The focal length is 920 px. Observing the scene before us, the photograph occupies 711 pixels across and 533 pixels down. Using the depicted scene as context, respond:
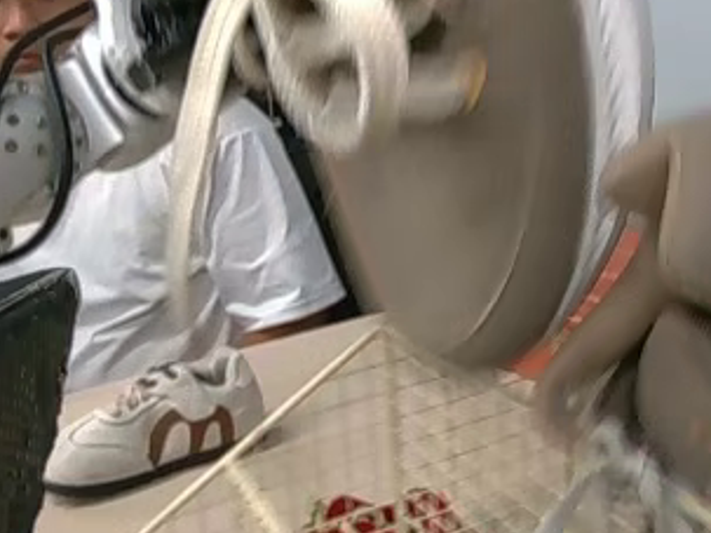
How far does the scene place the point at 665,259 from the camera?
0.579 feet

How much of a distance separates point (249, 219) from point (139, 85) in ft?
2.047

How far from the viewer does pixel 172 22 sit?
326 millimetres

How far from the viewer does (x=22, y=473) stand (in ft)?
0.278

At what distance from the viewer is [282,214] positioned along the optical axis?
38.21 inches

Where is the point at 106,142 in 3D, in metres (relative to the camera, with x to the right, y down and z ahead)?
(-0.101, -0.050, 0.365)

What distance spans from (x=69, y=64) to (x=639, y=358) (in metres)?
0.247

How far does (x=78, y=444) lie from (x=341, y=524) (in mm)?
255

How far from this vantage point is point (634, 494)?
224 mm

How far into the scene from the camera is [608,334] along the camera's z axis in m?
0.220

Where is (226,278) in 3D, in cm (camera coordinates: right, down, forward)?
(-13.9, 1.3, 97.6)

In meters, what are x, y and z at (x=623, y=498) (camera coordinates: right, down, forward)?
(0.064, 0.056, 0.226)

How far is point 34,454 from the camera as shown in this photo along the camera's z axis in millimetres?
89

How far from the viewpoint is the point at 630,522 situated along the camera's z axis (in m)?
0.225

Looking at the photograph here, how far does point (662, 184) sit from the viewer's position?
0.181 metres

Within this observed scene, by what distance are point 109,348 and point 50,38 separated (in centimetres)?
66.4
